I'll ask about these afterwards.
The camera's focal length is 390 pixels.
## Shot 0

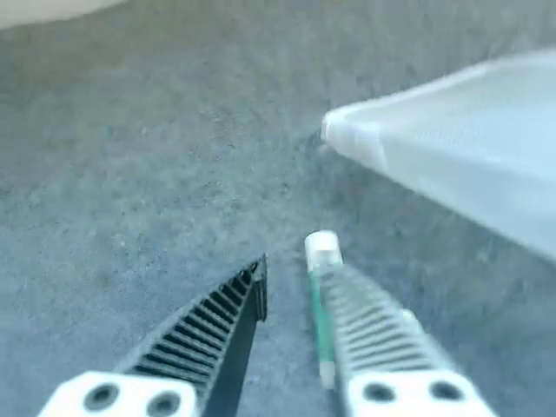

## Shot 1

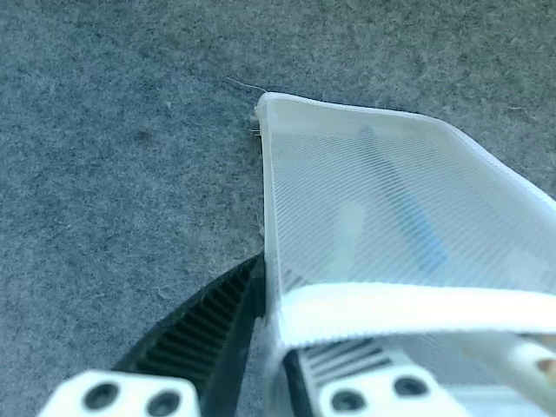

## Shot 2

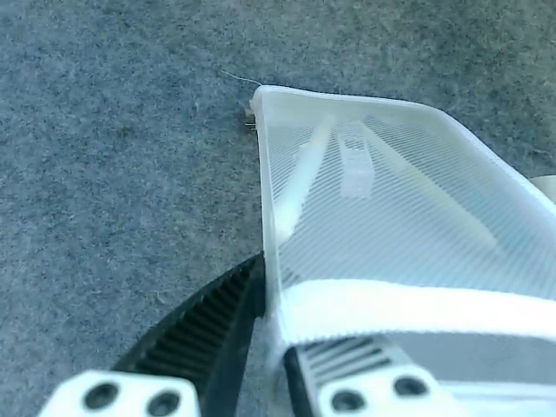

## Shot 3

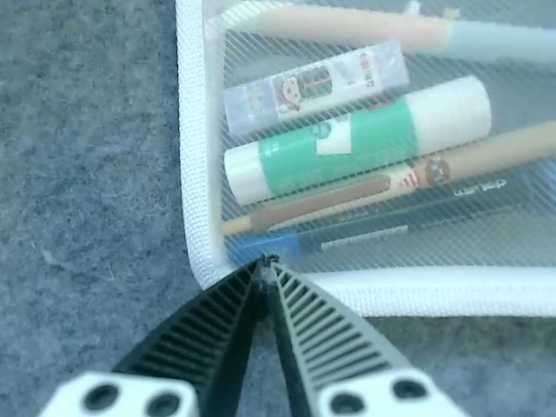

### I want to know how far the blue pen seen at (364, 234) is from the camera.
13.9 cm

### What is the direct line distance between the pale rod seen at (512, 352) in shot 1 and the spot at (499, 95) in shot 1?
24.3 cm

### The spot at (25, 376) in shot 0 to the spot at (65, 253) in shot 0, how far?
8.8 cm

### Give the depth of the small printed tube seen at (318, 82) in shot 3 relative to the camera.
14.5 cm

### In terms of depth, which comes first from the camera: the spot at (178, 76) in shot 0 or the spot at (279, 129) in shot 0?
The spot at (279, 129) in shot 0

